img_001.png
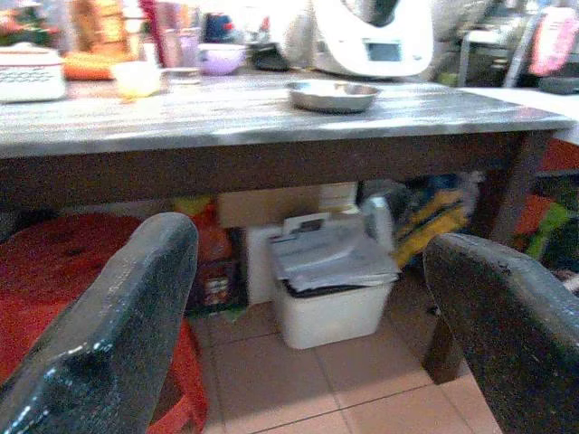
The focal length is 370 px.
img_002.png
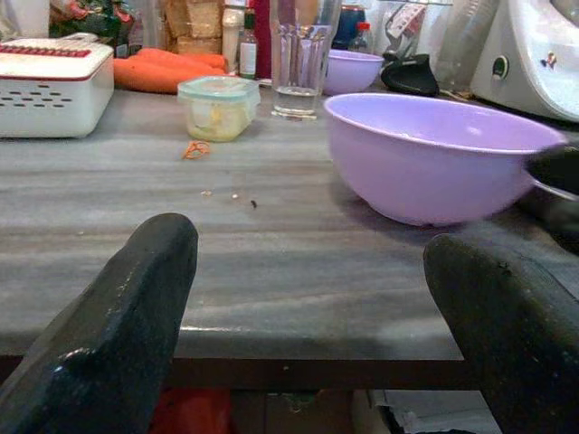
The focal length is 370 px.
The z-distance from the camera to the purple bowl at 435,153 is 0.18 metres.
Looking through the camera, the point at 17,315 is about 0.14 metres away.
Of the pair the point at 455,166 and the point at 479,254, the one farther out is the point at 455,166.
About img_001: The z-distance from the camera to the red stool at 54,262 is 0.63 metres.
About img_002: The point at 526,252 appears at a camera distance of 0.22 metres.
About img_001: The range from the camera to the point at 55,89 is 0.55 metres.
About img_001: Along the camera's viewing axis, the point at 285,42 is 1.02 metres out.
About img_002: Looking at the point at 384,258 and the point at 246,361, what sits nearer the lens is the point at 246,361.
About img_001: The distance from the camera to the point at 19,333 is 0.54 metres.
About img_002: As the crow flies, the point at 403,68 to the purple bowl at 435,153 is 0.58 metres.
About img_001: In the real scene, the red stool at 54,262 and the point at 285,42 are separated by 0.80 metres, point to point.
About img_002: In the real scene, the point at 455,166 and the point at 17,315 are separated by 0.20 metres, point to point.
